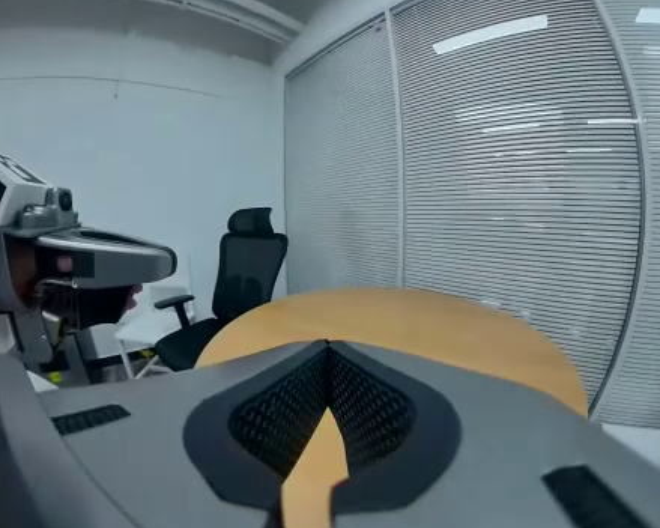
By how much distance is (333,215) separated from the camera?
135.0 cm

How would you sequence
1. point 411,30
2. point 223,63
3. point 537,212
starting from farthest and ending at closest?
point 223,63 → point 411,30 → point 537,212

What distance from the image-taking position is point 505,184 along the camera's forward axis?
0.688 meters

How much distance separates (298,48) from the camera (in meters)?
1.202

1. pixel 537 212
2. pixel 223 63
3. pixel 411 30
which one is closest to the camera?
pixel 537 212

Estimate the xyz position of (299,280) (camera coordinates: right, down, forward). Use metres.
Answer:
(-0.226, 0.127, 1.717)

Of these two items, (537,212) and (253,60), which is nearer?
(537,212)

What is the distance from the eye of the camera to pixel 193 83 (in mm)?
1126

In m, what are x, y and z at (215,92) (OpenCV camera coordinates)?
(-0.837, -1.185, 1.234)

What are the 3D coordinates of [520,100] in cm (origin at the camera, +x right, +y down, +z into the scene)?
(71.9, -57.7, 54.7)

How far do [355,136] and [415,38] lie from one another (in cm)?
60.1

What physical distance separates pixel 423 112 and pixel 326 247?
37.31 inches

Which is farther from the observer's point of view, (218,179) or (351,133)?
(218,179)

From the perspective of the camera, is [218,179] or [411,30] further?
[218,179]

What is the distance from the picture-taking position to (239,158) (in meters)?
1.460

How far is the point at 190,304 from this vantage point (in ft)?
4.324

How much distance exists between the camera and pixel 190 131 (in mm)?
1214

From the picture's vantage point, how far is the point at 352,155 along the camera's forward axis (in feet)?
3.791

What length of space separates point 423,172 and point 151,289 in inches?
66.64

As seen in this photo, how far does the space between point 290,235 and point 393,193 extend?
0.896m

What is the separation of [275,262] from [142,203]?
0.950 meters

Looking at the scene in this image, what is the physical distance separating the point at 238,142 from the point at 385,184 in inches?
44.27

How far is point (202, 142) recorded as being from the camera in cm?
127.9
